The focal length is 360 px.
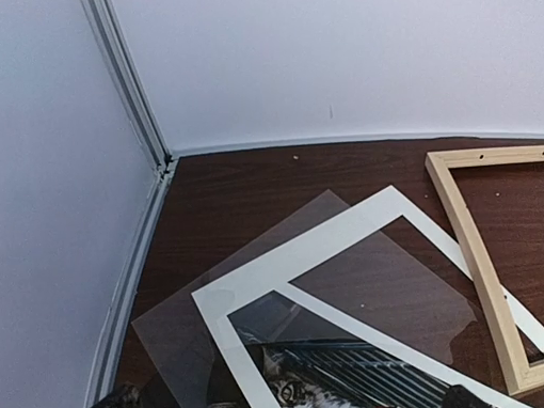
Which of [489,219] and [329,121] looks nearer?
[489,219]

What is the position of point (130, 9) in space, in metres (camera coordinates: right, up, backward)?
(-0.211, 0.290, -0.455)

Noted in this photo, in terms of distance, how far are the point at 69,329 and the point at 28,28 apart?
34.9 cm

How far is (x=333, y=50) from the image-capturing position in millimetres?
492

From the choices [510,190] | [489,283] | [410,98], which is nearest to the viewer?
[489,283]

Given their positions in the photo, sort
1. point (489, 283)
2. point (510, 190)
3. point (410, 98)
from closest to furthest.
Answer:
point (489, 283)
point (510, 190)
point (410, 98)

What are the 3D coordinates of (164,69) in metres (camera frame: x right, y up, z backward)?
(-0.171, 0.214, -0.530)

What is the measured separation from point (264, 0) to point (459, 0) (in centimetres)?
27.7

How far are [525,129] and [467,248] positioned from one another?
1.113 ft

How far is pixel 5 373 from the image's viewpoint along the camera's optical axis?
0.250m

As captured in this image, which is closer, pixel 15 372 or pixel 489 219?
pixel 15 372

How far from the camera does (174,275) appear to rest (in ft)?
1.422

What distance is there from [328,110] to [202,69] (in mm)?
211

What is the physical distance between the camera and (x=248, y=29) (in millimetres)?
478

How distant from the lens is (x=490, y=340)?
1.011ft

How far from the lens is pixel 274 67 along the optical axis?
0.520 meters

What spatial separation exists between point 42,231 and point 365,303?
363mm

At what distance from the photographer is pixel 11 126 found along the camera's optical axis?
0.299 m

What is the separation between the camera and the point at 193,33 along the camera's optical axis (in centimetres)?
48.6

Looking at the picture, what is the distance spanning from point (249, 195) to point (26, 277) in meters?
0.313

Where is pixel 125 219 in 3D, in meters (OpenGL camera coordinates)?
(-0.226, -0.022, -0.522)

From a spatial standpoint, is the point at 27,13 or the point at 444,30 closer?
the point at 27,13

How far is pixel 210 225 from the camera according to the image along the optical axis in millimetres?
481
